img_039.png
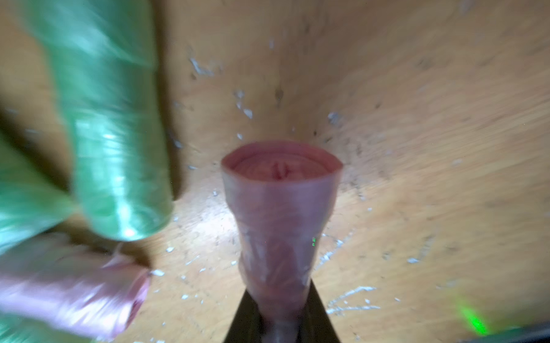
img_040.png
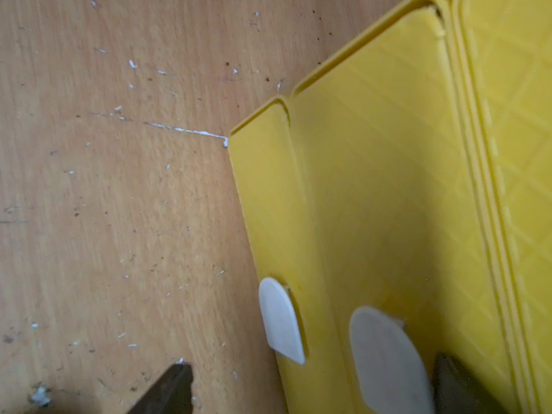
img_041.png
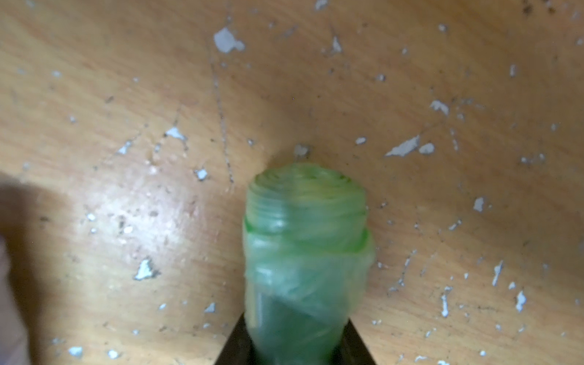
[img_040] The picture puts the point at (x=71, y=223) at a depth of 0.168 m.
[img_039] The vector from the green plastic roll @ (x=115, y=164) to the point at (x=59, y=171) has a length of 0.066 m.
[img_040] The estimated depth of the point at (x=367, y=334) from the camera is 0.111 m.
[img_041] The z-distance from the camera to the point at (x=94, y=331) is 0.088 m.
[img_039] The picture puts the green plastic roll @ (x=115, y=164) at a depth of 0.085 m.
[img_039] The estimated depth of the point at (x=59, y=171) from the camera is 0.117 m.
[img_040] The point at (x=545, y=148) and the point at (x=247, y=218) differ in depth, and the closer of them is the point at (x=545, y=148).
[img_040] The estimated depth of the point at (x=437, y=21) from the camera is 0.070 m.
